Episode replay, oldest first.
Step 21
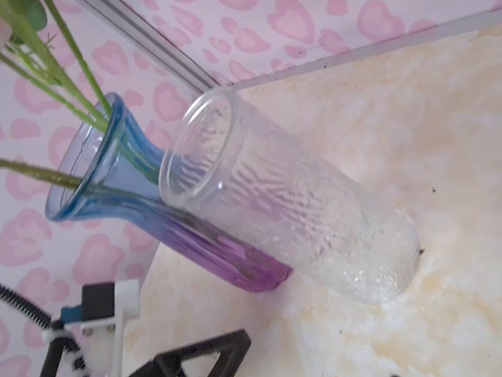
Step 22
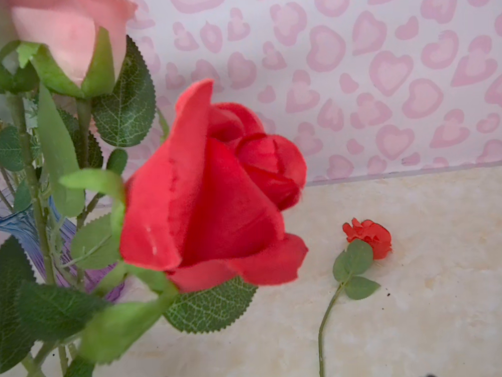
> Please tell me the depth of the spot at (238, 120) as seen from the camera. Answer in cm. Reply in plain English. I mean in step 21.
It's roughly 16.6 centimeters from the lens.
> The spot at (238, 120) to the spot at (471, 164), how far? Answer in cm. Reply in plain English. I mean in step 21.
It comes to 21.5 centimeters.
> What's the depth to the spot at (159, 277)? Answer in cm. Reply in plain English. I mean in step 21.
It's about 57.2 centimeters away.
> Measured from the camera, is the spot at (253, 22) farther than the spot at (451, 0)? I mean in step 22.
Yes
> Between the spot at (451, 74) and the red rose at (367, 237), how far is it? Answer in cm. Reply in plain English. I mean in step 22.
Straight line: 31.1 centimeters.
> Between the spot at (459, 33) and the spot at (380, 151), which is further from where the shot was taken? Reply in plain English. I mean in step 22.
The farther one is the spot at (380, 151).
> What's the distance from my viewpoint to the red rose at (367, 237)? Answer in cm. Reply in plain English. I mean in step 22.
Roughly 48.4 centimeters from the viewpoint.
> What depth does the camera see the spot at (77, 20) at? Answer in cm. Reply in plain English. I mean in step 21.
61.0 centimeters.
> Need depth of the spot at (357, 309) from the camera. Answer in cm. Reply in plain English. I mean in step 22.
The depth is 46.2 centimeters.
